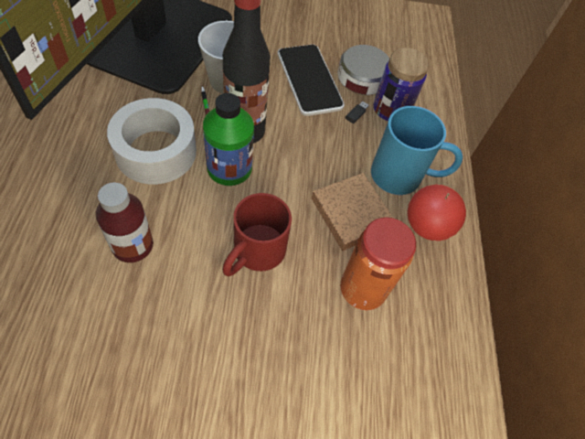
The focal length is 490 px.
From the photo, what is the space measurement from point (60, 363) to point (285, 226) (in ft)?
0.967

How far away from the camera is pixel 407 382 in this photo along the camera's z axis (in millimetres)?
565

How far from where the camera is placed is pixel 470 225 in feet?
2.246

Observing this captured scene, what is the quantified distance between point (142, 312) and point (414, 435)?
0.336m

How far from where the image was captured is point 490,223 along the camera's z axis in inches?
45.32

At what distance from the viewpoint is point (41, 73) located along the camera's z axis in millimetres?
584

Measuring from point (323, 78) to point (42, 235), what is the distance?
472mm

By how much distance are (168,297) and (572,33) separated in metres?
0.850

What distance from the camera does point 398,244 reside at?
0.506 m

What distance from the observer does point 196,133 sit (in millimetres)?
722

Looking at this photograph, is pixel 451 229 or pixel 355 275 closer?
pixel 355 275

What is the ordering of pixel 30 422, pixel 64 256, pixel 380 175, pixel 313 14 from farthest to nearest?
pixel 313 14 > pixel 380 175 > pixel 64 256 > pixel 30 422

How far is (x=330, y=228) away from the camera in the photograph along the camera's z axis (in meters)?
0.654

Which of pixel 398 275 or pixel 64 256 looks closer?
pixel 398 275

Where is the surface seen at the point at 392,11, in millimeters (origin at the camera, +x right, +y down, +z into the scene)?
(185, -384, 913)

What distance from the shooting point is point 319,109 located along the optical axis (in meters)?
0.759

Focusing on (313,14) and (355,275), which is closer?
(355,275)

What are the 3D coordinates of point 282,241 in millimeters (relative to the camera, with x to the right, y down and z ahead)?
(-11, 26, 575)

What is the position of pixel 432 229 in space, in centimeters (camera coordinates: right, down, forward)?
(17.6, 1.2, 62.0)

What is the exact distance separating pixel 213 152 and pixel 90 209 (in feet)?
0.587

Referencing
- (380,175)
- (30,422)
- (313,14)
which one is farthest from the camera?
(313,14)

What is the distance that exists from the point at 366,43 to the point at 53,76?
1.671 feet

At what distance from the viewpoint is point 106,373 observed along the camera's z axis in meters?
0.539
